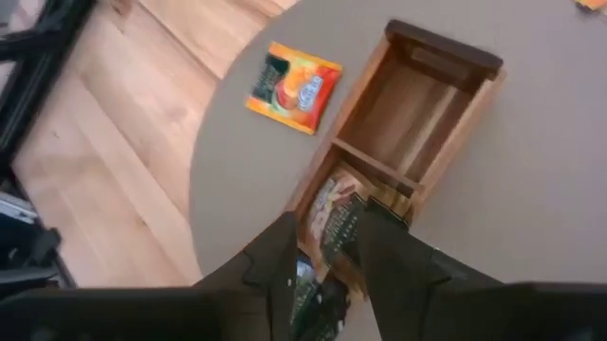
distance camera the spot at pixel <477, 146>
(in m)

approximately 0.220 meters

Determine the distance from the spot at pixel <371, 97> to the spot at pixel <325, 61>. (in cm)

approximately 6.9 centimeters

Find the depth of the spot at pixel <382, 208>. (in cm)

approximately 18.9 centimeters

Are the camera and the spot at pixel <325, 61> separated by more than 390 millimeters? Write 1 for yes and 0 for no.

0

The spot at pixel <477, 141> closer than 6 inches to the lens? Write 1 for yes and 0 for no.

0

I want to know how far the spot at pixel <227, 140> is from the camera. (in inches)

approximately 12.3 inches

